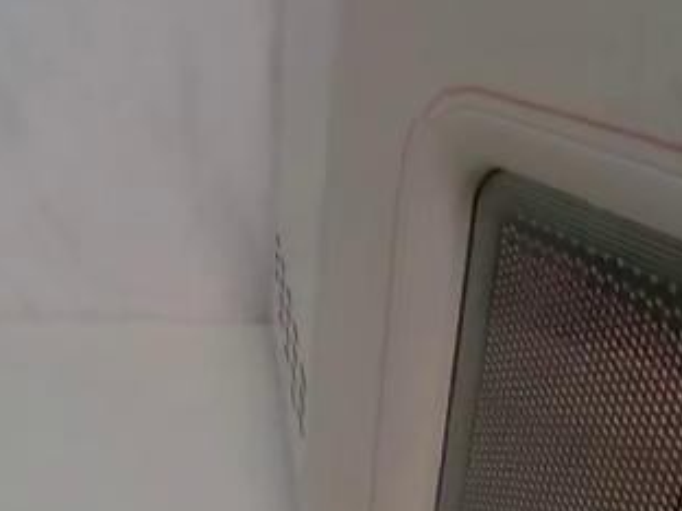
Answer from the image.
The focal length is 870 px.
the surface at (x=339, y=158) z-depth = 24 cm
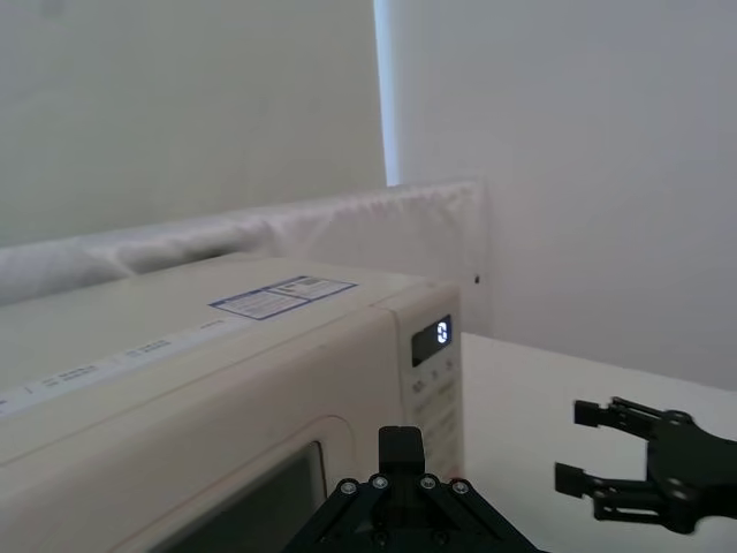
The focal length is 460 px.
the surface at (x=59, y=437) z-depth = 17 cm
